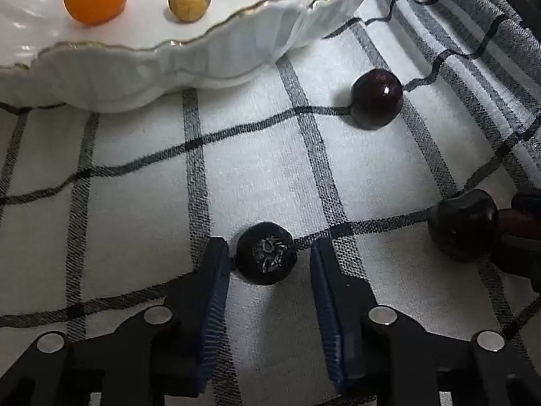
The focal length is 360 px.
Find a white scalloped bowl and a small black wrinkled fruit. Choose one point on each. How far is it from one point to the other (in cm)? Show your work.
White scalloped bowl: pixel (13, 38), depth ≈ 18.1 cm
Small black wrinkled fruit: pixel (265, 258), depth ≈ 12.0 cm
Gap in the image plane ≈ 19.7 cm
Depth gap = 18.1 − 12.0 = 6.1 cm
Distance = √(gap in the image plane² + depth gap²) = √(19.7² + 6.1²) = 20.6 cm
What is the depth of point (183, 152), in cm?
15.9
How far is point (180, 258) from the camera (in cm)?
12.9
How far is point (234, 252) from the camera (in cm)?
13.1
